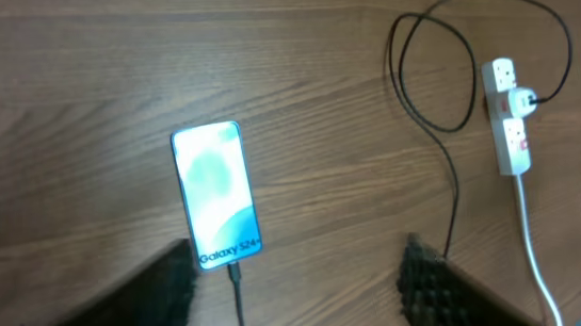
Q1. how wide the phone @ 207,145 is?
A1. Around 0.073 m

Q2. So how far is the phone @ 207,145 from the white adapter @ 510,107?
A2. Around 0.492 m

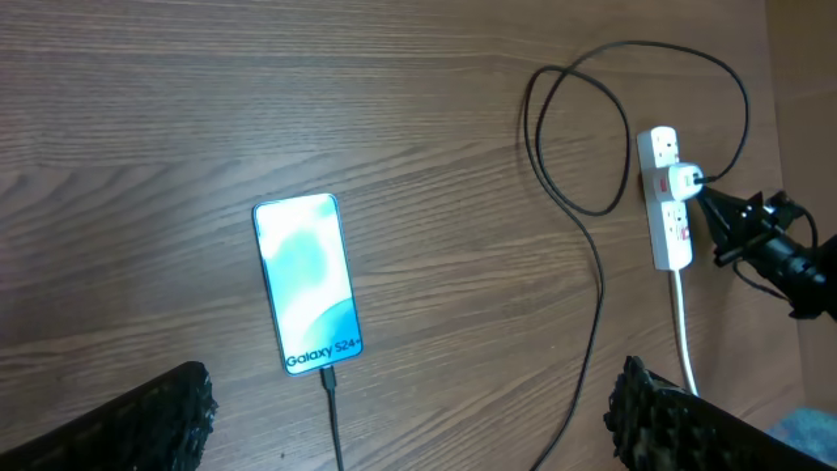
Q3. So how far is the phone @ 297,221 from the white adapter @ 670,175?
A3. Around 0.492 m

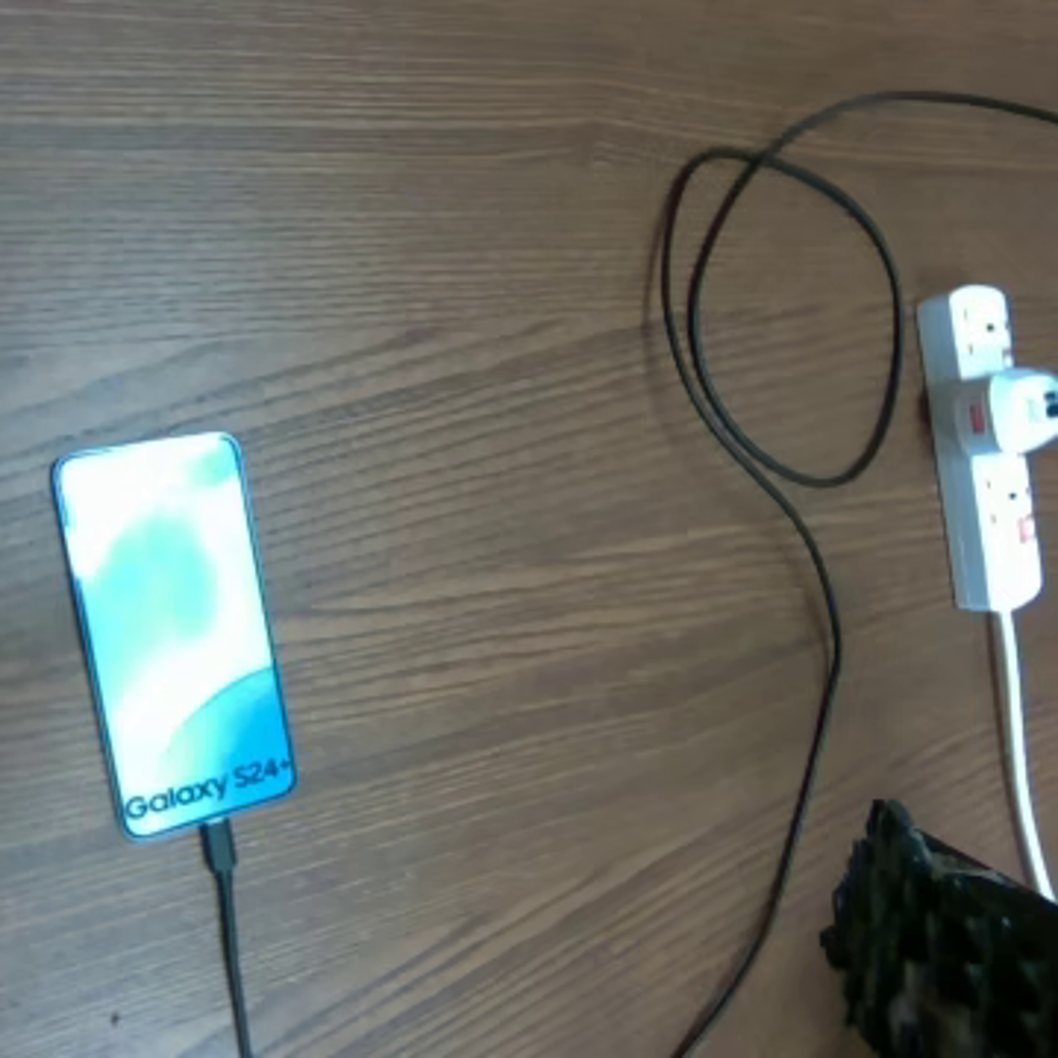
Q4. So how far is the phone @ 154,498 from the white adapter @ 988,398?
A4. Around 0.490 m

